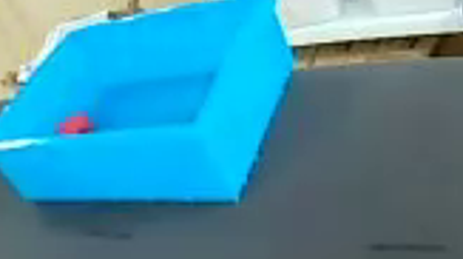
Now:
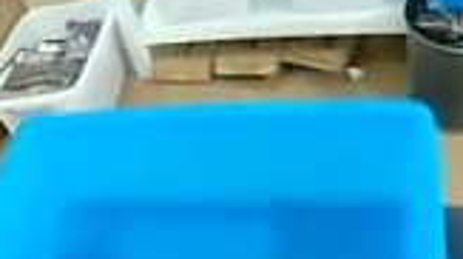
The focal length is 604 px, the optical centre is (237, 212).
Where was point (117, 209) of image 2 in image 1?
[128, 89]
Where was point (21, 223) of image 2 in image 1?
[67, 92]
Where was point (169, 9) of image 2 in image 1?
hidden
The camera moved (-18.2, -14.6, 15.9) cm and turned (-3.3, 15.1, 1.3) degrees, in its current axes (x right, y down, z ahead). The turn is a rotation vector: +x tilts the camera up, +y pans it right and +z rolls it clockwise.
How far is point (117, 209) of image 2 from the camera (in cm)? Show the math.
In image 1: (128, 89)
Lens distortion: small
Corrected for the turn = (128, 89) rotated by (3.3, -15.1, -1.3) degrees = (-56, 44)
Parallax in x = -56 - 117 = -173 px
Pixels from centre = -56 - 237 = -293 px
Depth = (focal length · move right - pixels from centre · move ahead) / parallax = (604 · (-18.2) - (-293) · 15.9) / (-173) = (-10992.8 - (-4658.7)) / (-173) = -6334.1 / (-173) = 36.6 cm
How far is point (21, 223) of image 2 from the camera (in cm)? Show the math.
In image 1: (67, 92)
Lens distortion: too large to triangulate
Depth ≈ 32.5 cm
